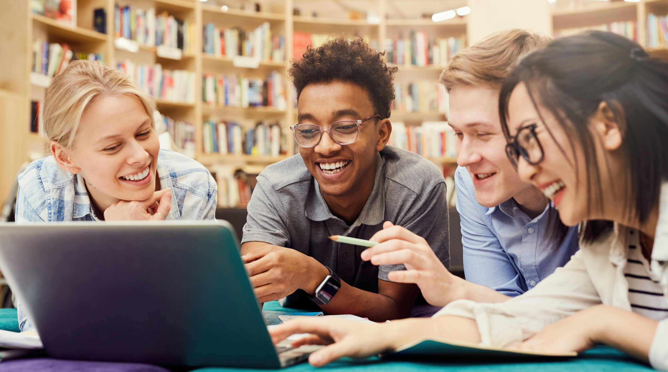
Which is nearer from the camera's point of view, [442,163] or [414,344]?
[414,344]

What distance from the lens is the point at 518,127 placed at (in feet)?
2.50

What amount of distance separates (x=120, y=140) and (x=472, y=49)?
0.94 metres

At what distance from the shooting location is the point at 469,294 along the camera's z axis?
1.00 metres

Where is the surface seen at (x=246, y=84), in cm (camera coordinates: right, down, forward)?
(-77, -89, 425)

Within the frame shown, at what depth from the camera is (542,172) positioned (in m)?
0.74

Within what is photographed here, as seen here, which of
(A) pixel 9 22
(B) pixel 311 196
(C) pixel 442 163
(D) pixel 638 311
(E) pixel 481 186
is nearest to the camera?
(D) pixel 638 311

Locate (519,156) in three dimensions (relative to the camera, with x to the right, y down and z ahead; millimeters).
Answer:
(291, -46, 762)

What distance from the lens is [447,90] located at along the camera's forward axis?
4.03ft

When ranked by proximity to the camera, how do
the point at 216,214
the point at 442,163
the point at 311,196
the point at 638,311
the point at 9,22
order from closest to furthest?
the point at 638,311
the point at 311,196
the point at 216,214
the point at 9,22
the point at 442,163

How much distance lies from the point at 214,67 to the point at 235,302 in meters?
4.08

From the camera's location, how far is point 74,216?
1.41m

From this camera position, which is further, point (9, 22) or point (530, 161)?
point (9, 22)

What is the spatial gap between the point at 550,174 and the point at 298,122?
3.00 ft

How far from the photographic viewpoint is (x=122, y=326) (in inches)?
27.1

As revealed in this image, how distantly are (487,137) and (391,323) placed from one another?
57 centimetres

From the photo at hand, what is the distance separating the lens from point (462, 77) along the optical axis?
44.9 inches

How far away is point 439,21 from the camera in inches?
174

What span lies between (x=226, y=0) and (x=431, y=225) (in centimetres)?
374

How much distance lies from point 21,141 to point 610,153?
143 inches

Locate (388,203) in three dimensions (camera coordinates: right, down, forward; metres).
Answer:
(0.17, 0.06, 1.52)

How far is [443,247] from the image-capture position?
5.07 feet
